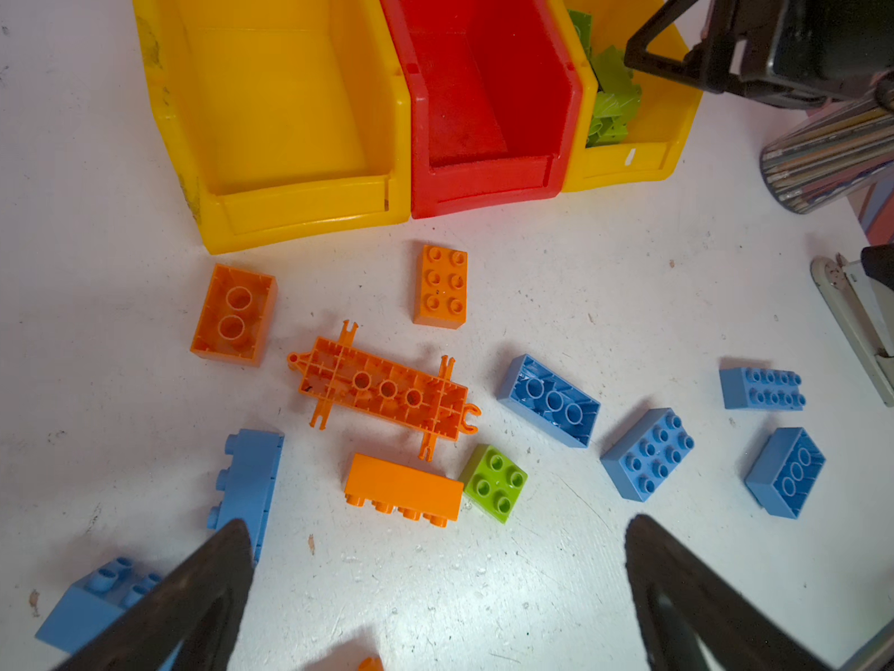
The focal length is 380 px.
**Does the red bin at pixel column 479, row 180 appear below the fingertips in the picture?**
no

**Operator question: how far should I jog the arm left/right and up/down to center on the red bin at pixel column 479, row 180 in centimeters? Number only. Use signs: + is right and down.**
(3.4, -5.7)

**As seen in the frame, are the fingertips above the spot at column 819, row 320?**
no

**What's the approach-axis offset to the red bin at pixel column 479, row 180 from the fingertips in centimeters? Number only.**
20.7

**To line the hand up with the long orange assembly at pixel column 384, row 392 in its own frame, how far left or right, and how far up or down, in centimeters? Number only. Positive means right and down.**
(-2.8, 4.7)

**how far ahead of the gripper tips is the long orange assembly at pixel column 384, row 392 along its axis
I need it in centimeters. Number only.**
12.7

